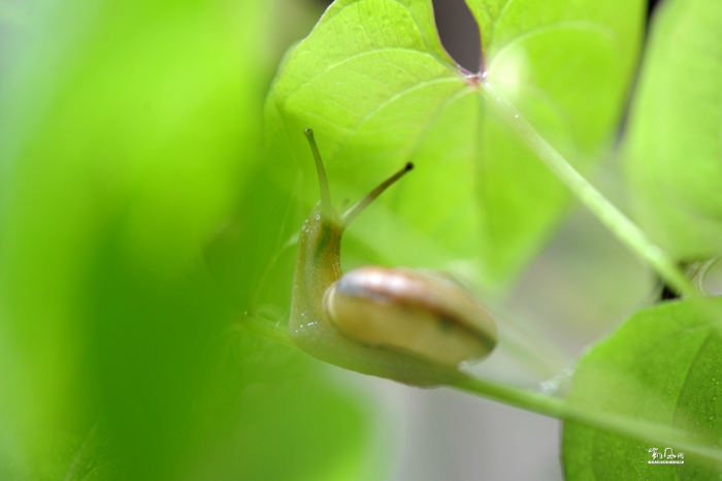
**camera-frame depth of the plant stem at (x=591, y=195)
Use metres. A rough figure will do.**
0.06

